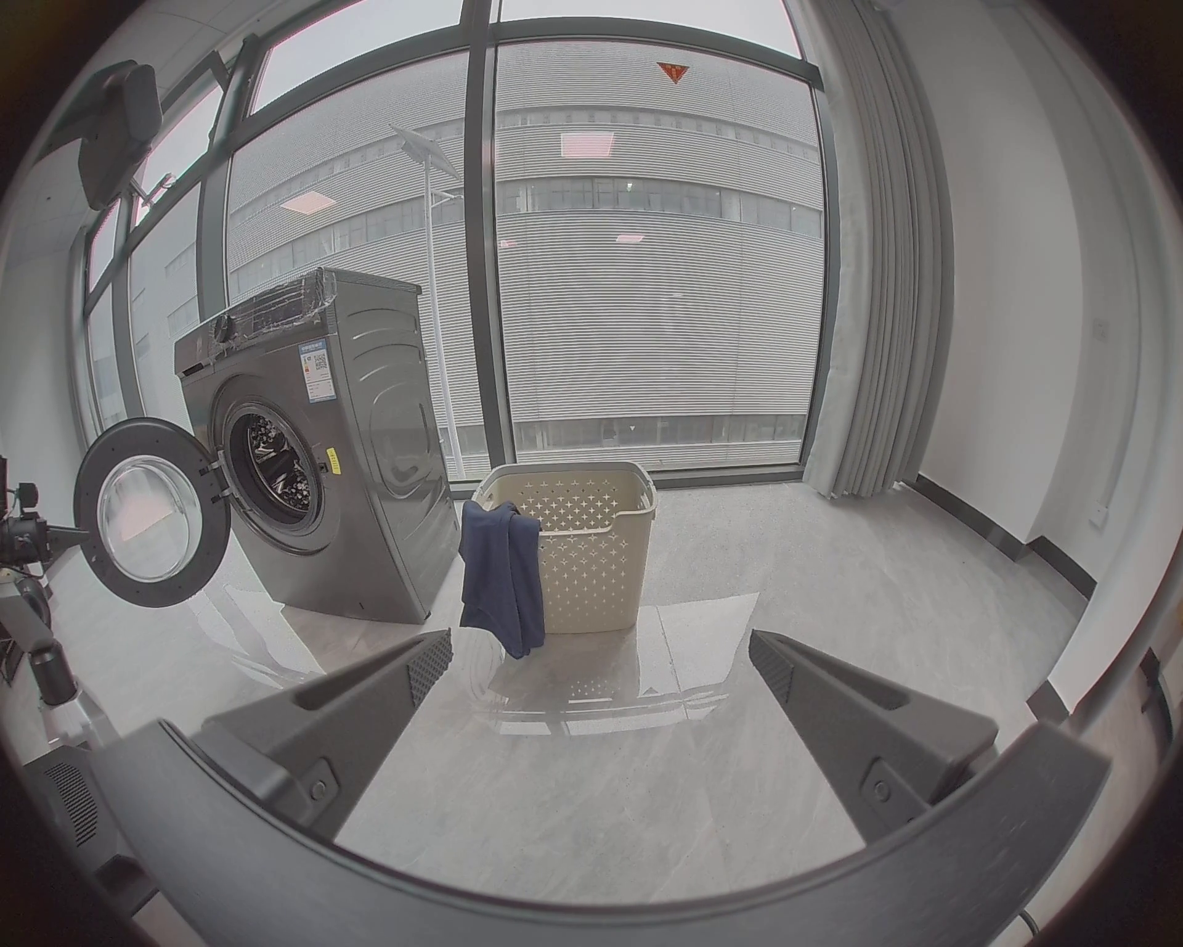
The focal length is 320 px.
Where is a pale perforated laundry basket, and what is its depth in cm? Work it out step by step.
Pixel: (597, 508)
Edge pixels: (563, 462), (569, 632)
Size in pixels = sqrt((569 - 563)**2 + (632 - 462)**2) = 170 px
Physical size ~ 41.8 cm
Depth = focal length * physical size / size in pixels = 320 * 41.8 / 170 = 78.7 cm
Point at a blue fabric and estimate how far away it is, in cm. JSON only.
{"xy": [499, 541], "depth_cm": 55.4}
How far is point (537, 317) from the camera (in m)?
1.16
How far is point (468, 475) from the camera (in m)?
1.40
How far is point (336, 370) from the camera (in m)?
0.46
